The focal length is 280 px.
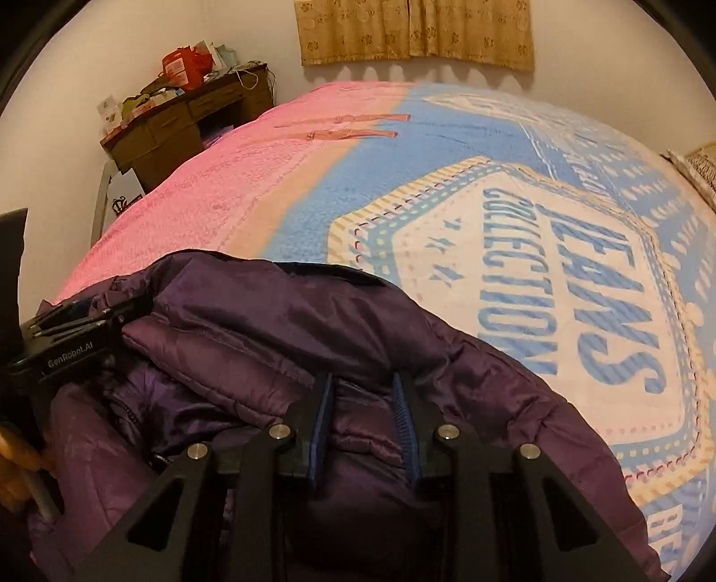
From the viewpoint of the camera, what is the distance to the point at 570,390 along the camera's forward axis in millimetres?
117

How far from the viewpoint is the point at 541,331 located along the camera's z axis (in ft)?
0.463

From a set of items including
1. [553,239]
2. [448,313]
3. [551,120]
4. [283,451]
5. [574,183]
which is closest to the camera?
[283,451]

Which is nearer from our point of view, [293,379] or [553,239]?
[293,379]

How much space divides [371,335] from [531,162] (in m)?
0.349

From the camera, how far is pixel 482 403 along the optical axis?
0.351ft

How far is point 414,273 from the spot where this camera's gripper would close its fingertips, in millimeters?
83

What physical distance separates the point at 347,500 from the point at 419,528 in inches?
1.18

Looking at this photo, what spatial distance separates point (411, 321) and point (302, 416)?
6.2cm

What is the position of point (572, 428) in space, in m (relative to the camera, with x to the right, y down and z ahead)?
(0.096, 0.054, 0.088)

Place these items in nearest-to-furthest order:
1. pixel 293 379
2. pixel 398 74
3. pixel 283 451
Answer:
pixel 283 451
pixel 293 379
pixel 398 74

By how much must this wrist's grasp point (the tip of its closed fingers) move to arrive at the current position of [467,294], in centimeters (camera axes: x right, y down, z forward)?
(6.6, -4.5, 3.4)

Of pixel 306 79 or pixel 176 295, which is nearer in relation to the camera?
pixel 176 295

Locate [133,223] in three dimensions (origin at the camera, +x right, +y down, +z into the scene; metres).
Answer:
(-0.346, -0.129, 0.294)

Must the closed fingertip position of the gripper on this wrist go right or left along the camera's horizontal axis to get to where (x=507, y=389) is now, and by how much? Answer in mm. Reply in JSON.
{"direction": "right", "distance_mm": 65}

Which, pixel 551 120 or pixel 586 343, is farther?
pixel 551 120

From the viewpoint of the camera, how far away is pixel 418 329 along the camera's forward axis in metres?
0.117

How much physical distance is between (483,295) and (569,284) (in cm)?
7.7

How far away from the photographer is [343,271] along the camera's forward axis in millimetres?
142

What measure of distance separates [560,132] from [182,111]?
62.60 inches

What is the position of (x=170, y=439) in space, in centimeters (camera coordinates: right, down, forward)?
(-10.0, 6.9, 10.6)

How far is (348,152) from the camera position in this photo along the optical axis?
313 mm

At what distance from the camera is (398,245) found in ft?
0.638

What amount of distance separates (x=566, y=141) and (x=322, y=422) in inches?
24.59

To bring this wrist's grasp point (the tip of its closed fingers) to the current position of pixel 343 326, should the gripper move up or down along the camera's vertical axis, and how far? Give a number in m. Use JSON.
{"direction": "up", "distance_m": 0.029}

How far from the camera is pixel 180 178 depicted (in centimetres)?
36.3

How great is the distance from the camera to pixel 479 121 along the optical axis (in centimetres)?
39.2
